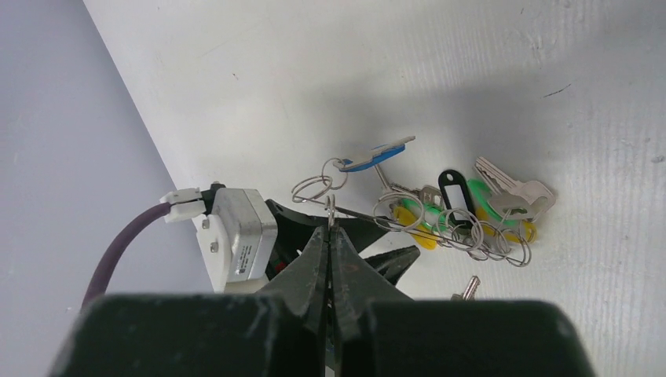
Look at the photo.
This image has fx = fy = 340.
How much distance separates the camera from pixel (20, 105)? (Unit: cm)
Maybe 67.2 cm.
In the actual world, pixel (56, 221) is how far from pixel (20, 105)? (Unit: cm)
approx 24.4 cm
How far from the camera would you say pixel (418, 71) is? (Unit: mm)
Roughly 234 mm from the viewpoint.
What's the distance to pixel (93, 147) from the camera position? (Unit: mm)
I'd say 760 mm.
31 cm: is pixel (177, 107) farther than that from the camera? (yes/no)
yes
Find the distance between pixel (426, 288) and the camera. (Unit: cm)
I'd estimate 34.0 cm.
